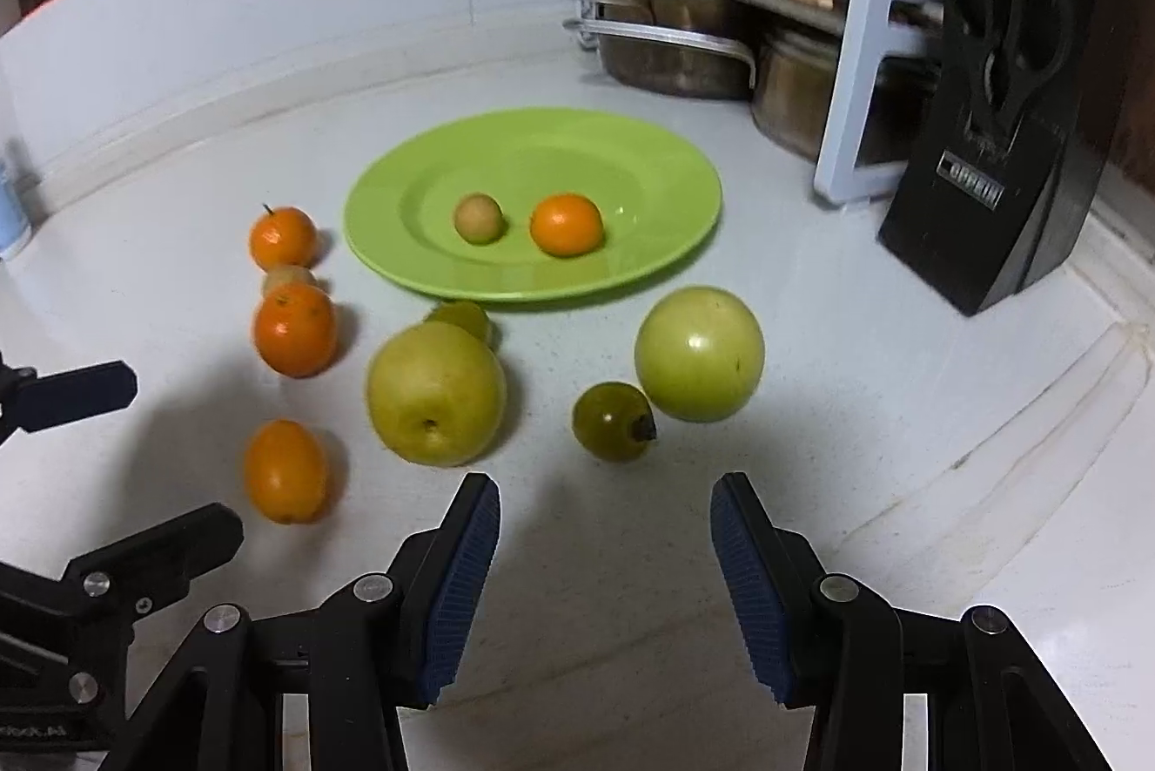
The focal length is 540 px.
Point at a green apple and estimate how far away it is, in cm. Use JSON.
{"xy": [701, 348], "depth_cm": 18.1}
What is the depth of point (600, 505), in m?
0.179
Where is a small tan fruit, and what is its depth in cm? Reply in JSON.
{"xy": [478, 219], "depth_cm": 26.4}
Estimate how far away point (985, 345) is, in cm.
23.8
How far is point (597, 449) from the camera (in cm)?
18.2
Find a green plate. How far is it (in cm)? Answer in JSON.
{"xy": [657, 191], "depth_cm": 31.2}
